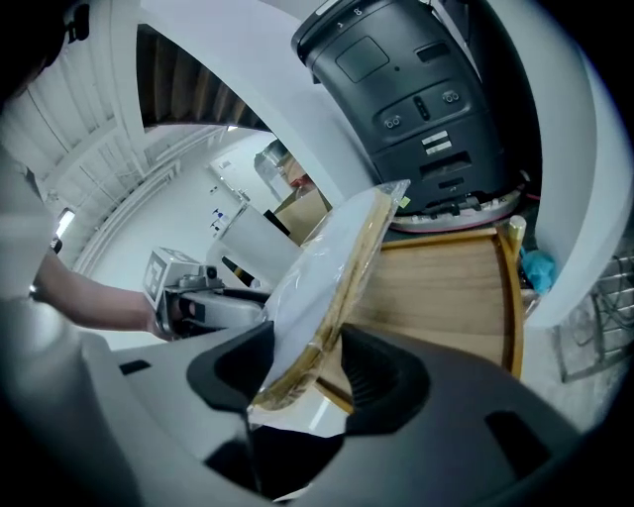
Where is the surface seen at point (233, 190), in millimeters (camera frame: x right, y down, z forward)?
(-1686, -1370, 2945)

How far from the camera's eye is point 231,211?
2931 millimetres

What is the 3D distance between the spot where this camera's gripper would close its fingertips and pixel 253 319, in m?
0.058

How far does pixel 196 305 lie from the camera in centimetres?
13.6

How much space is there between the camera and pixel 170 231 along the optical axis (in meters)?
2.222

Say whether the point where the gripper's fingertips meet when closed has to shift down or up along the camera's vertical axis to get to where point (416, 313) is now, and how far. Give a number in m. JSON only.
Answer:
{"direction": "down", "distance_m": 0.034}

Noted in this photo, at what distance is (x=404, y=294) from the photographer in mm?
212

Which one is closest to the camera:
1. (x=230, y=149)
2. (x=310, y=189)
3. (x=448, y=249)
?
(x=448, y=249)

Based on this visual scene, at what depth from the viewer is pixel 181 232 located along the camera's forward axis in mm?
2344

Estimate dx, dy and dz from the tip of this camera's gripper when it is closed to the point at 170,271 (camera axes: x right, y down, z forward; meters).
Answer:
(-0.167, -0.029, 0.041)

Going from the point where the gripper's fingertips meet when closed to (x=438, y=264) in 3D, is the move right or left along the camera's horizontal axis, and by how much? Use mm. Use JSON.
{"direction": "right", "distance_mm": 212}

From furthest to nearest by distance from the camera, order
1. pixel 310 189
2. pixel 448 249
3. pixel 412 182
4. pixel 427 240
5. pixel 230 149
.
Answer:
1. pixel 230 149
2. pixel 310 189
3. pixel 412 182
4. pixel 427 240
5. pixel 448 249

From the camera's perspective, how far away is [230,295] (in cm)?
20.5

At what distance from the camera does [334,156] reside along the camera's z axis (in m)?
0.634

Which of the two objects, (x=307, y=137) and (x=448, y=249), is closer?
(x=448, y=249)

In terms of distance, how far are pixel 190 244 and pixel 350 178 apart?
3.050 meters

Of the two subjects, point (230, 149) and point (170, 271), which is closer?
point (170, 271)

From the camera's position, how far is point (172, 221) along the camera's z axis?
2.244 m

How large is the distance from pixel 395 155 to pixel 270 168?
1.599 metres

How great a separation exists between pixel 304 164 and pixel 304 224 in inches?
13.77

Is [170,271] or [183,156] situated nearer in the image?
[170,271]

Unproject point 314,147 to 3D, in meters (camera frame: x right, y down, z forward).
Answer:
(0.018, -0.446, 0.555)

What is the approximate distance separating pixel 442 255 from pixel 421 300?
85 mm

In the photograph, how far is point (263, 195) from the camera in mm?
3333

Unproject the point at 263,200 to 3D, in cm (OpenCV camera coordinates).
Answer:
(-111.0, -123.3, 333.1)

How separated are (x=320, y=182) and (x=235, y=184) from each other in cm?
312.9

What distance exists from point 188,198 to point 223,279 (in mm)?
3289
